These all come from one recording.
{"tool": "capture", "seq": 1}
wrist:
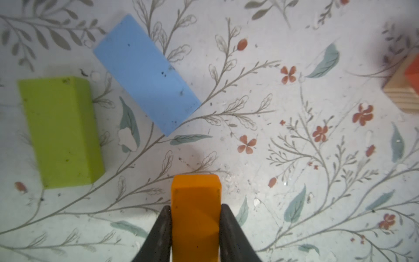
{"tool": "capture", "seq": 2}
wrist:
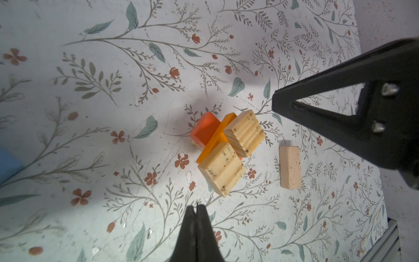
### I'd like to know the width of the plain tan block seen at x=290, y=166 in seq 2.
Roughly 1.3 inches.

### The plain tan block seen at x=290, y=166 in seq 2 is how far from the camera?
Its depth is about 8.7 inches.

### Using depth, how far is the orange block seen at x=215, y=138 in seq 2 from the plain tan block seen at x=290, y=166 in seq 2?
Around 6.1 inches.

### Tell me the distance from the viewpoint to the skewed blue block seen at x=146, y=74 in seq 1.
3.3 inches or so.

